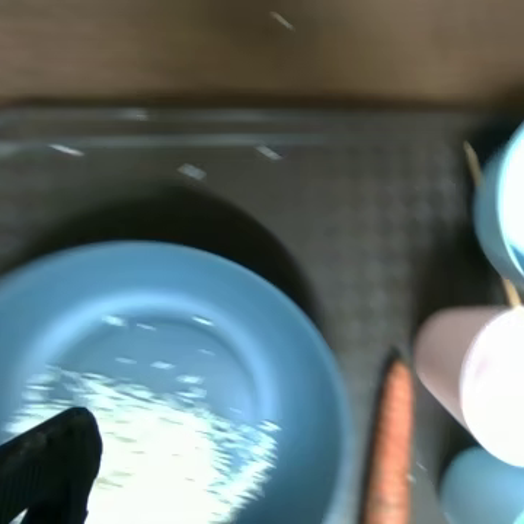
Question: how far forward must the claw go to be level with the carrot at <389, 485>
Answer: 4.7 in

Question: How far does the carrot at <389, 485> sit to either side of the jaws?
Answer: 1.5 in right

